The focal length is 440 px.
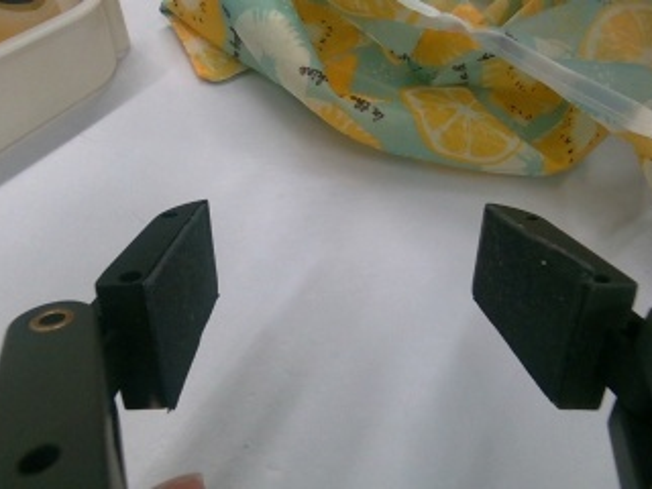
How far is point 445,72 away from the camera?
0.606ft

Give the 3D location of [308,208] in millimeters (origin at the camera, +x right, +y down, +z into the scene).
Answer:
(-7, -14, 173)

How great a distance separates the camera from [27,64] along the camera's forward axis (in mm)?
154

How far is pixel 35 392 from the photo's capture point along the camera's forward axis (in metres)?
0.06

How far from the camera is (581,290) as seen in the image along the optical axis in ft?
0.25

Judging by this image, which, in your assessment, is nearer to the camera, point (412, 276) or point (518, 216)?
point (518, 216)

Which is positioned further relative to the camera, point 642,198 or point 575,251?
point 642,198

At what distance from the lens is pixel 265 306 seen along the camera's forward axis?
0.15m

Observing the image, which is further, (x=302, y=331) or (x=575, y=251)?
(x=302, y=331)

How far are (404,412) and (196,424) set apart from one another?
0.207 ft

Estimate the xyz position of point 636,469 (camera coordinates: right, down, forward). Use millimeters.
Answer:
(44, 32, 64)

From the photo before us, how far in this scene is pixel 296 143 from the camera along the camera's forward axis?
0.624ft

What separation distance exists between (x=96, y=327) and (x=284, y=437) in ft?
0.26

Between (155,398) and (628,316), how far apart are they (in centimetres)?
8.2

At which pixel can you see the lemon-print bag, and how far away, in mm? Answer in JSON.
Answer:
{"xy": [455, 82], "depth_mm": 190}

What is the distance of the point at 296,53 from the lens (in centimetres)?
16.3

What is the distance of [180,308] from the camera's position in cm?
8.2

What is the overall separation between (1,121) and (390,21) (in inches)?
6.17
